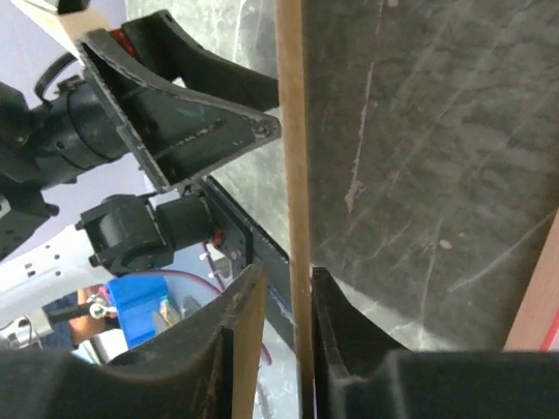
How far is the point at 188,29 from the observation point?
1.594 ft

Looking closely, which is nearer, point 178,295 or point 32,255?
point 32,255

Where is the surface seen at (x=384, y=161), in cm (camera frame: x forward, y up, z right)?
(29.1, 3.1, 6.9)

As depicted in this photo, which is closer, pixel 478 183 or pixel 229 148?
pixel 478 183

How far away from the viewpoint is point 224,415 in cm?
6.9

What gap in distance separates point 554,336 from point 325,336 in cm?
19.2

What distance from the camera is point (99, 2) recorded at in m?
0.65

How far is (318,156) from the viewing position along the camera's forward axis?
35.4cm

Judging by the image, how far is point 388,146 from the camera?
0.28 metres

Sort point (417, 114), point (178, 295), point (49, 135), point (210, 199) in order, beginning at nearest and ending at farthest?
point (417, 114), point (49, 135), point (210, 199), point (178, 295)

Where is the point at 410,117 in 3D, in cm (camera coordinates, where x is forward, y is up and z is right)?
(26.0, 5.4, 7.7)

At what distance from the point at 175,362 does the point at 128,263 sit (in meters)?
0.47

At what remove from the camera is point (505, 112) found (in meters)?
0.21

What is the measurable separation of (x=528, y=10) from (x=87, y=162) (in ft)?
0.95

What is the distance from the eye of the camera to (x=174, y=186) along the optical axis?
0.29 metres

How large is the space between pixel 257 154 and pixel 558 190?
292mm

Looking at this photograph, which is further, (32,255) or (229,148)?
(32,255)

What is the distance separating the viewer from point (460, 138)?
0.770ft

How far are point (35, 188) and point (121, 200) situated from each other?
0.580 ft

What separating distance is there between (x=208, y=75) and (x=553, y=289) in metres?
0.28

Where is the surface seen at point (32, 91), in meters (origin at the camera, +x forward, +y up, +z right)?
(0.667, 0.170, -0.355)

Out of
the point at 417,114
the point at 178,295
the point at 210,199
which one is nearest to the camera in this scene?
the point at 417,114

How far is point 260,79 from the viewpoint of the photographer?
0.35 m
